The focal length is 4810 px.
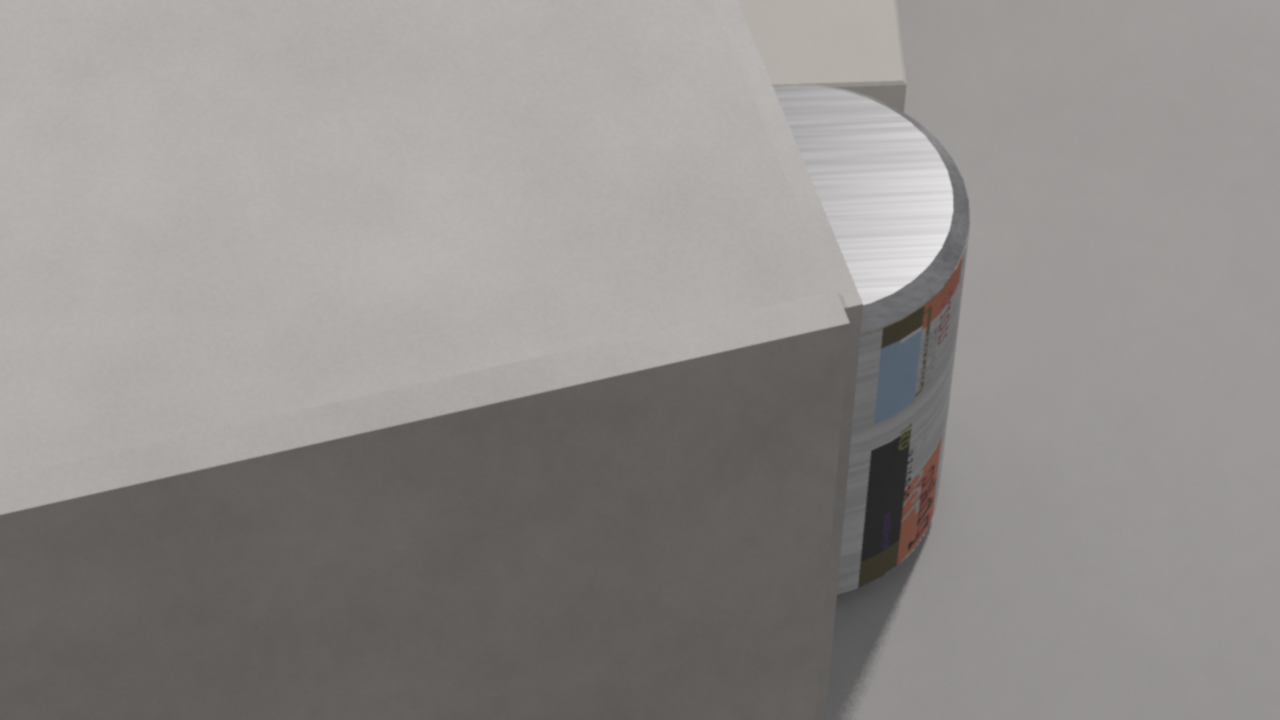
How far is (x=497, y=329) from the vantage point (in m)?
0.78

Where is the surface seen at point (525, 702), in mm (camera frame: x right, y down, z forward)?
(-20, 60, 843)

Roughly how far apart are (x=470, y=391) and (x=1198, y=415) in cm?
44.1

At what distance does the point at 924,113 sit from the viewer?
124.0 cm

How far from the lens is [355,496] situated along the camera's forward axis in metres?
0.78

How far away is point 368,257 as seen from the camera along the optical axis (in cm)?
79.1

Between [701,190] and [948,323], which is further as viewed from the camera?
[948,323]

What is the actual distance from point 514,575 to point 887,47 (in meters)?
0.44

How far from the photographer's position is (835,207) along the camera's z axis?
1.08 meters

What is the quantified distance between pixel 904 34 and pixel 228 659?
0.49m

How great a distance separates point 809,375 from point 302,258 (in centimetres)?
8.6

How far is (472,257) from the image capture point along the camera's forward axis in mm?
791

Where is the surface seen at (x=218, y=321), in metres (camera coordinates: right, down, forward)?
(-0.068, -0.006, 0.782)

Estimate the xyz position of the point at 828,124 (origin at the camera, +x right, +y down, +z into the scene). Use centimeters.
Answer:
(4.3, -5.3, 109.3)

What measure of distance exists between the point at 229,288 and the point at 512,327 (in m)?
0.05

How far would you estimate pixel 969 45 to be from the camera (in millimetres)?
1255

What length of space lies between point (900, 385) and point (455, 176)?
300 millimetres

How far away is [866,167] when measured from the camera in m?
1.08

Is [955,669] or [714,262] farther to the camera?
[955,669]

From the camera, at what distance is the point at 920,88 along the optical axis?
1246mm
